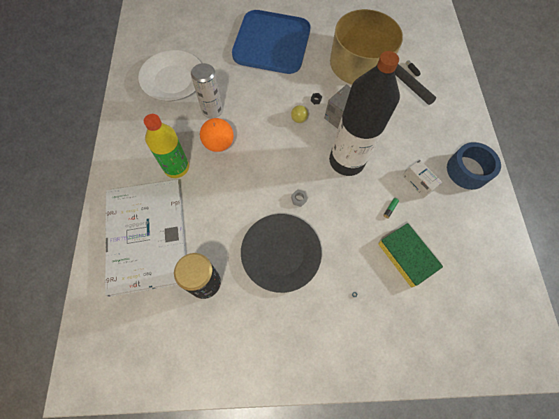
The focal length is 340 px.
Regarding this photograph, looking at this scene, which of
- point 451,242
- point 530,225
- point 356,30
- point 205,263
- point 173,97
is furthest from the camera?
point 530,225

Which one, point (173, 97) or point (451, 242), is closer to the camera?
point (451, 242)

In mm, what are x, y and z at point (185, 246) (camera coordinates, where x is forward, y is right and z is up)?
(723, -202, -80)

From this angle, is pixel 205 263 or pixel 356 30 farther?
pixel 356 30

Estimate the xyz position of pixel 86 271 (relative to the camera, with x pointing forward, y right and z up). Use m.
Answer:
(0.698, -0.400, -0.128)

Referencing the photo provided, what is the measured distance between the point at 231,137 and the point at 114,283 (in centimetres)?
39.5

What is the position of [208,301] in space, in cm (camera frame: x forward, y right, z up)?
(68.2, -14.4, -18.6)

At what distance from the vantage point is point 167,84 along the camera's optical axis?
0.879 m

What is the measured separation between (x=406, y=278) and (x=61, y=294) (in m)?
1.354

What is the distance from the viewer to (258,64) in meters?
0.898

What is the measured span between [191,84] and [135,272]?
49.8 cm

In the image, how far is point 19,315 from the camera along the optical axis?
1.343 meters

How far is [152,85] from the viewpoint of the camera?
87.2cm

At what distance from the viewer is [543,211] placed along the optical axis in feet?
5.159

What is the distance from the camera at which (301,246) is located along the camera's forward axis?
0.725m

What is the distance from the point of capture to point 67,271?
1.413 meters

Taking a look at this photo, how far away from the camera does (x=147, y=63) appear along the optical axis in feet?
2.901

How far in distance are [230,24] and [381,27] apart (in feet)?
1.379

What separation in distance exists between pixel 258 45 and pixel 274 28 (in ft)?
0.256

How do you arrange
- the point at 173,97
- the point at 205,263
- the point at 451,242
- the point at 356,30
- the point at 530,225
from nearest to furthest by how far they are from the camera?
the point at 205,263, the point at 451,242, the point at 173,97, the point at 356,30, the point at 530,225

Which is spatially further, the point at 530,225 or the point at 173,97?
the point at 530,225

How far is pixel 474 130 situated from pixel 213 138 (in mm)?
650

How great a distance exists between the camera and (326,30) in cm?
97.2
